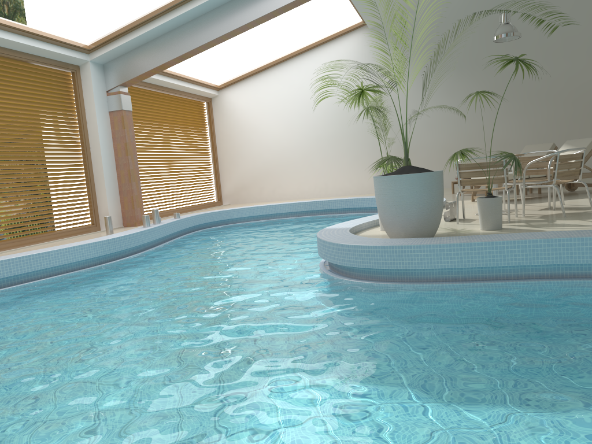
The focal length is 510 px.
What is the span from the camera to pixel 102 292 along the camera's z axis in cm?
509

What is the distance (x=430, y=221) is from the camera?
472 cm

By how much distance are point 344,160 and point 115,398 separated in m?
11.4

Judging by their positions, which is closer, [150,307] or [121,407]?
[121,407]

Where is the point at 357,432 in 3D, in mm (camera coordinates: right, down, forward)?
(237, 810, 1975)

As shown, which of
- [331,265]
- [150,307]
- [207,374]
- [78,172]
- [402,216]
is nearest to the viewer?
[207,374]

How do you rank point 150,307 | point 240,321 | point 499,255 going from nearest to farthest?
point 240,321
point 499,255
point 150,307

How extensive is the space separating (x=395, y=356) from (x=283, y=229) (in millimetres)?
6585

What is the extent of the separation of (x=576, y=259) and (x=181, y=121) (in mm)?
10875

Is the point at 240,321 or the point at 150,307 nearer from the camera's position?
the point at 240,321

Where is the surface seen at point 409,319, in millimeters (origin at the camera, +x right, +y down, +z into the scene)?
(737, 632, 3324)

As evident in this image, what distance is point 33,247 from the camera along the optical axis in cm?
757

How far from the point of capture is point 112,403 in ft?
8.04

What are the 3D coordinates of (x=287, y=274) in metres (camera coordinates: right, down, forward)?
(-0.08, 0.53, 5.13)

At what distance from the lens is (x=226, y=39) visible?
9031mm

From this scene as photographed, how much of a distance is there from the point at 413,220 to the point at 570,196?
438 cm

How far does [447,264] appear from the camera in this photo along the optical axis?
413cm

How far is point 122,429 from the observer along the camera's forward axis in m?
2.18

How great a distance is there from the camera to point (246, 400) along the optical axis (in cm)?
235

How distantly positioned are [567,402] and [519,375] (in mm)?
296

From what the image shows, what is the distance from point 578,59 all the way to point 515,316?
10.7m

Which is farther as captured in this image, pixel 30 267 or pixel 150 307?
pixel 30 267

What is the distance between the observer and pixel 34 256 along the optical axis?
6.10 m
